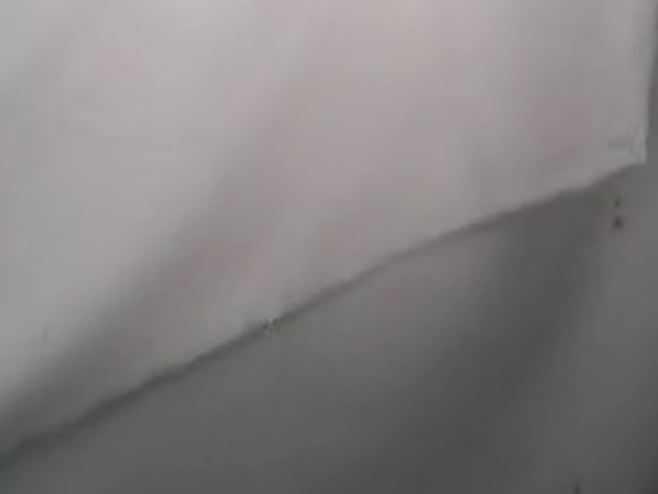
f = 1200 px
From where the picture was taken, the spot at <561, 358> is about 108.4 cm away.
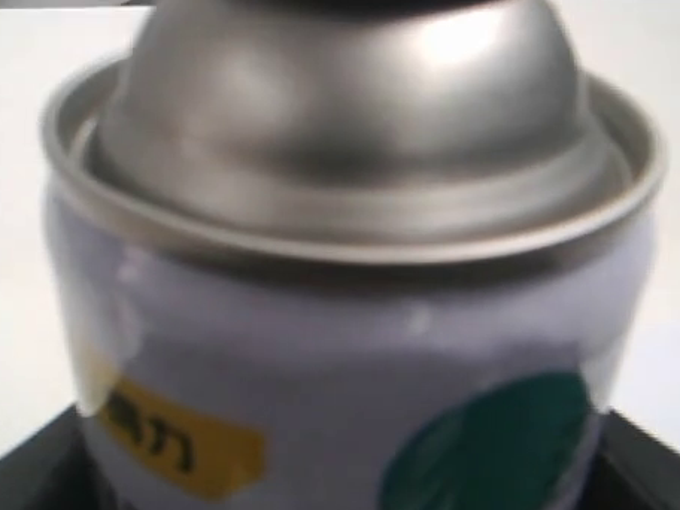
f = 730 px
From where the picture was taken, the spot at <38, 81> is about 35.5 cm away.
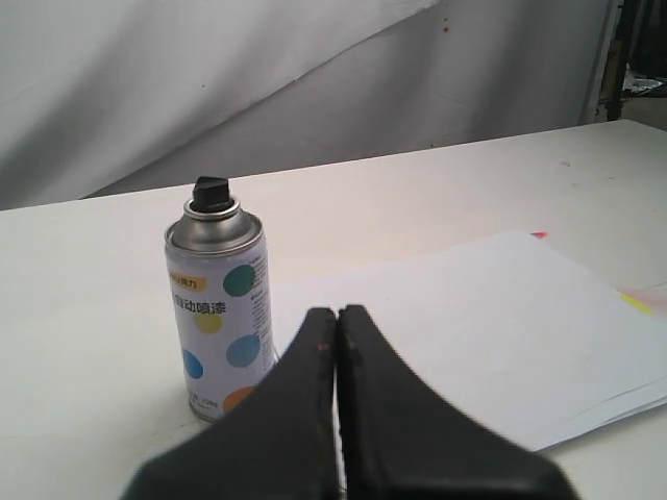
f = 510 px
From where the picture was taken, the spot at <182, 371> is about 38.2 cm away.
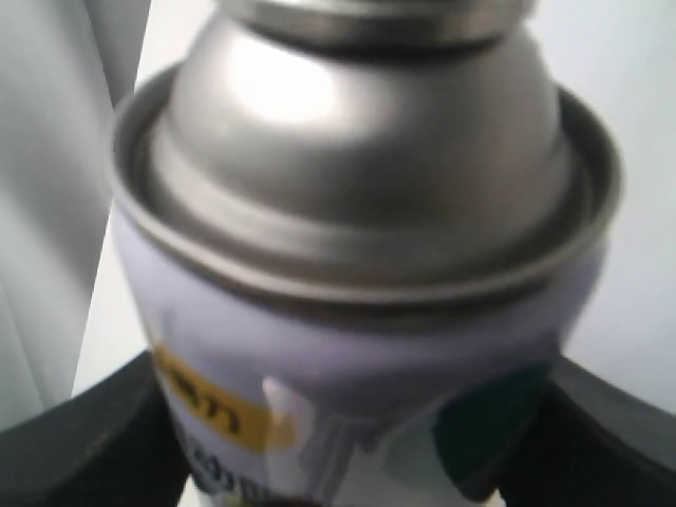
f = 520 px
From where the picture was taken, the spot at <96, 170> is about 65.2 cm away.
